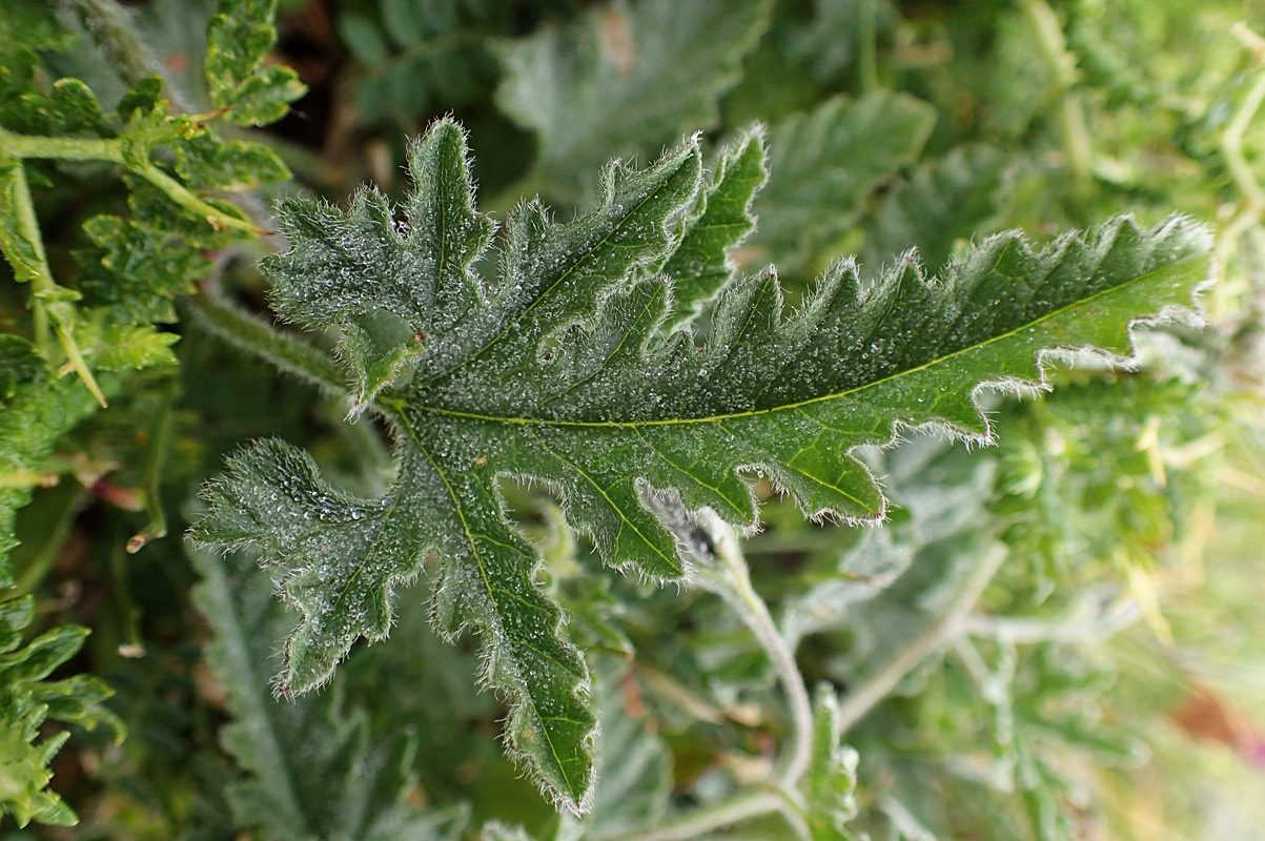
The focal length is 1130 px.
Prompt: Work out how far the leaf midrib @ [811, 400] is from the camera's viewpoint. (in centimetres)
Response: About 6.4 centimetres.

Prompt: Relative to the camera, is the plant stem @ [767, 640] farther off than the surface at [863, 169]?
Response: no

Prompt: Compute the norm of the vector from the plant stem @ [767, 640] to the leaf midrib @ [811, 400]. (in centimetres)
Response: Roughly 2.2 centimetres in a straight line.

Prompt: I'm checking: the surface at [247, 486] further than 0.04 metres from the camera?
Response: yes

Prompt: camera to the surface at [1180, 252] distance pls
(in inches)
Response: Estimated at 2.4 inches.

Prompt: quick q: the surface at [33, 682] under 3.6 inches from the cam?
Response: yes

